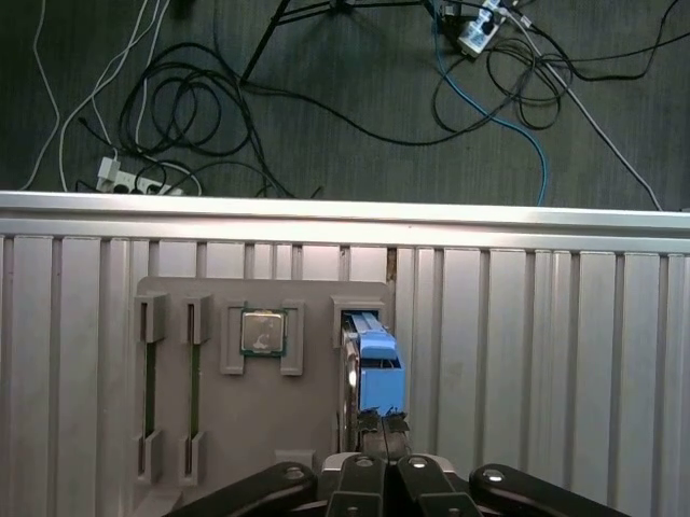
Query: What is the true 3D distance from the spot at column 548, row 165 to the spot at column 286, row 124 in mm?
Result: Straight line: 748 mm.
Query: What is the true 3D distance from the spot at column 499, row 349 to the spot at column 271, row 74 in mm?
Result: Straight line: 1062 mm.
Query: What is the true 3D distance from the spot at column 268, row 175 to the spot at column 580, row 242 in mm?
Result: Straight line: 940 mm.
Query: Please tell me the depth of the spot at column 580, row 242 as seen from the camera. (Unit: mm)
Result: That's 363 mm.
Query: The spot at column 548, row 165 — depth in mm?
Result: Close to 1205 mm.
Query: Compute the depth of the spot at column 286, row 124 in camera coordinates. (Unit: mm)
Result: Around 1177 mm.
Query: Depth ordering question: the spot at column 499, row 349 in front of the spot at column 268, row 175 relative to the camera?
Result: yes
Query: How far off is the spot at column 271, row 74 from whoever took this picture in mm?
Result: 1174 mm.
